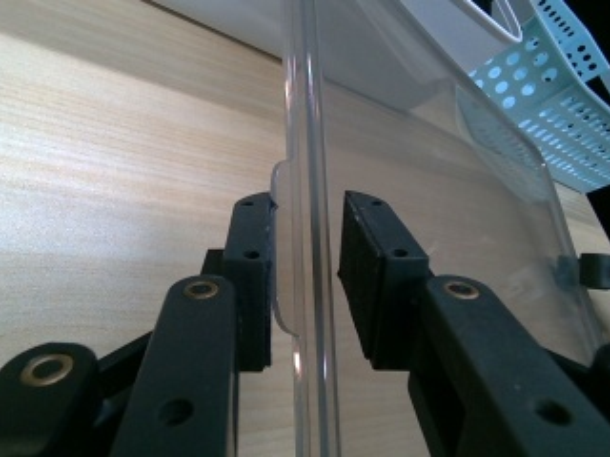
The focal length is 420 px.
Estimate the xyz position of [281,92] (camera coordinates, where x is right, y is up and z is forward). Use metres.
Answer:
(-0.012, 0.069, 0.209)

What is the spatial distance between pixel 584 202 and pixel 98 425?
0.600m

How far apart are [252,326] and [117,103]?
0.350ft

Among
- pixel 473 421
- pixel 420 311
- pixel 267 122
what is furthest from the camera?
pixel 267 122

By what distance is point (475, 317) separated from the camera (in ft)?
0.219

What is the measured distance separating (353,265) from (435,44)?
0.177m

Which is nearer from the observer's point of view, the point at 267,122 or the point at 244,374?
the point at 244,374

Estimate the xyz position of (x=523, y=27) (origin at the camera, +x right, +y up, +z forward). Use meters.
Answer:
(0.163, 0.151, 0.319)

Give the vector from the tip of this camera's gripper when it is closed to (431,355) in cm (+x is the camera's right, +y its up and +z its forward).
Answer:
(2.0, -2.1, -3.6)

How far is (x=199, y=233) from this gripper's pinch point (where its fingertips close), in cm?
5.1

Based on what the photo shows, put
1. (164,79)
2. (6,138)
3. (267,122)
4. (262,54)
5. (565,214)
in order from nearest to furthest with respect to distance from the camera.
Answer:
1. (6,138)
2. (164,79)
3. (267,122)
4. (262,54)
5. (565,214)

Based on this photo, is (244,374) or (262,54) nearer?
(244,374)

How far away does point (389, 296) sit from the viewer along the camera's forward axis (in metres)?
0.081

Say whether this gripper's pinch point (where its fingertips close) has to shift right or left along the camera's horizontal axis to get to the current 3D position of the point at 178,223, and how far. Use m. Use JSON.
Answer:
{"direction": "left", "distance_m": 0.047}

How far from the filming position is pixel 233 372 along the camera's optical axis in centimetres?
5.6

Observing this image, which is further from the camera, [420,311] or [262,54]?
[262,54]

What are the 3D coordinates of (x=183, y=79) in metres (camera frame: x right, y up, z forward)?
(-0.051, 0.062, 0.169)

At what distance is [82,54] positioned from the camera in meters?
0.143

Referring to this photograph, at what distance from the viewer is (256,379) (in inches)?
5.35

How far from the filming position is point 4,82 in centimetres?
12.1

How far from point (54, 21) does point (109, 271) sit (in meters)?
0.094

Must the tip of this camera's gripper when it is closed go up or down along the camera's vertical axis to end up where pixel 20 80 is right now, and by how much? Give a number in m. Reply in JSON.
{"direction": "up", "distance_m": 0.049}

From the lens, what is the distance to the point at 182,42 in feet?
0.583

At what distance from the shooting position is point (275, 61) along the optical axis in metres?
0.217

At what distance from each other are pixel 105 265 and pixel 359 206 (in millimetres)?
76

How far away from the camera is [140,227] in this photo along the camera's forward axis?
0.430ft

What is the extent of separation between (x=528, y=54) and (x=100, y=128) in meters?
0.317
